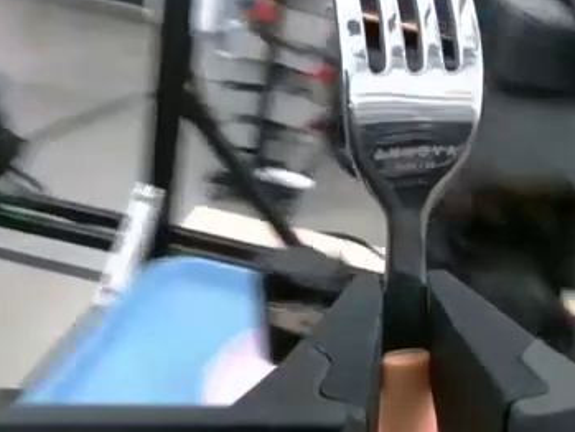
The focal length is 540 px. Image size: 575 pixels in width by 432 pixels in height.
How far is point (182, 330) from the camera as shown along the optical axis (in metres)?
0.595

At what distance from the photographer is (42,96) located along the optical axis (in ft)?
11.634

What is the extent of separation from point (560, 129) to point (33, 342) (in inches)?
69.28

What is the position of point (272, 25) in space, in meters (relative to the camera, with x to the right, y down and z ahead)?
(-0.067, -0.926, 2.578)

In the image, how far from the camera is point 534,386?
0.059 m

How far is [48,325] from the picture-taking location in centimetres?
174.9

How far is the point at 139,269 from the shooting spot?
0.650 metres

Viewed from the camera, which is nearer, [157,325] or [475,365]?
[475,365]

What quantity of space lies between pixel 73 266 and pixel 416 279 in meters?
2.127

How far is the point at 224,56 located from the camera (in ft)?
9.619

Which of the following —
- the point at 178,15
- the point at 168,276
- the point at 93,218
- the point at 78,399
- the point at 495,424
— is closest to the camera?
the point at 495,424

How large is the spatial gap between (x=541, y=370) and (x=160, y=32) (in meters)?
0.582

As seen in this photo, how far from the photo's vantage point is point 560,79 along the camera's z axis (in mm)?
198

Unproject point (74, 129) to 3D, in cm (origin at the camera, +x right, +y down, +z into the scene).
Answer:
(-120.7, -49.8, 316.0)

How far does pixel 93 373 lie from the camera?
0.524 meters

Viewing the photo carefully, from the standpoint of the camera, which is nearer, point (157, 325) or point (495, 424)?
point (495, 424)

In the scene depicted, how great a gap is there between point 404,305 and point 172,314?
0.556 meters

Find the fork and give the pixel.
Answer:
(407, 70)
